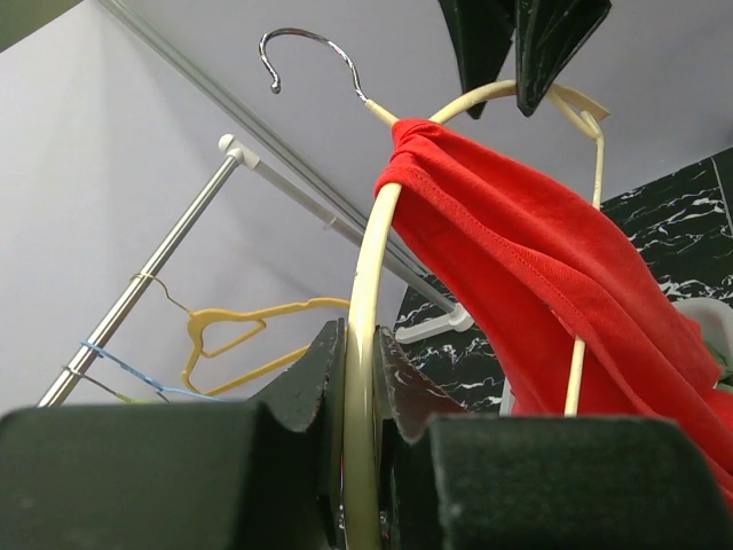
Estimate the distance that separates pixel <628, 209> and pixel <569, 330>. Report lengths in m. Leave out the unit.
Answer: 0.697
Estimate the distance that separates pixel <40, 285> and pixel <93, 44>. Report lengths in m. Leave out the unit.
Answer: 0.492
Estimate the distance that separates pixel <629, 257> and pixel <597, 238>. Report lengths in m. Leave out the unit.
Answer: 0.023
